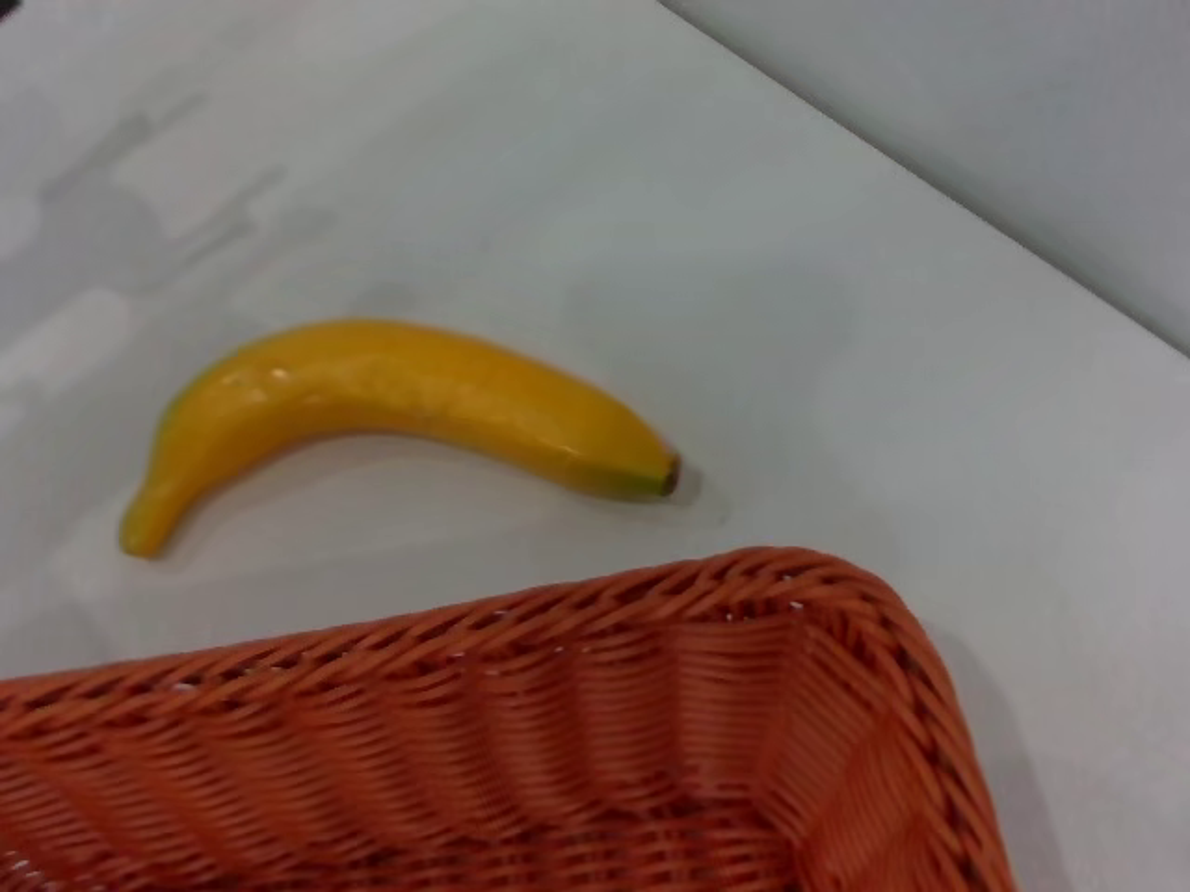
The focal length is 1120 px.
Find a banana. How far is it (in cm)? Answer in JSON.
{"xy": [372, 400], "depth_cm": 38.4}
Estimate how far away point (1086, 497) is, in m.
0.365
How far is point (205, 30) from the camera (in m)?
0.534
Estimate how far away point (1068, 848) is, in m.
0.313
